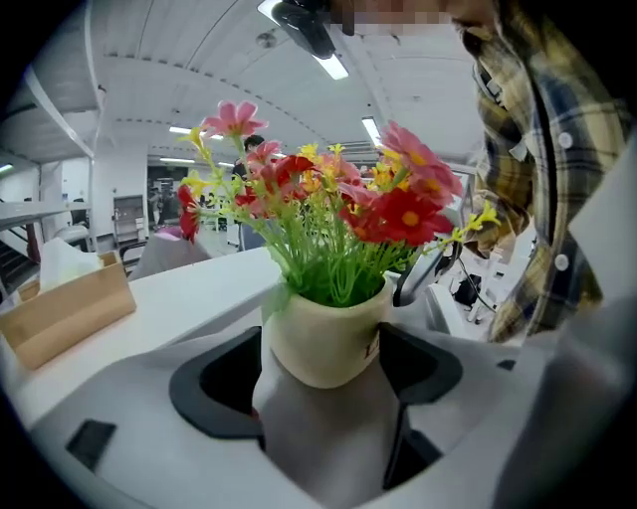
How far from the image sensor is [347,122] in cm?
260.2

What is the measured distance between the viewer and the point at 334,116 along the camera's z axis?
2434 millimetres

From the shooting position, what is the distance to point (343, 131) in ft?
9.851

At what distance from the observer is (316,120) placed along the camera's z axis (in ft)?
8.642

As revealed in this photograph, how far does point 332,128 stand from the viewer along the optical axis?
2.917 m

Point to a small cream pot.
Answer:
(323, 338)
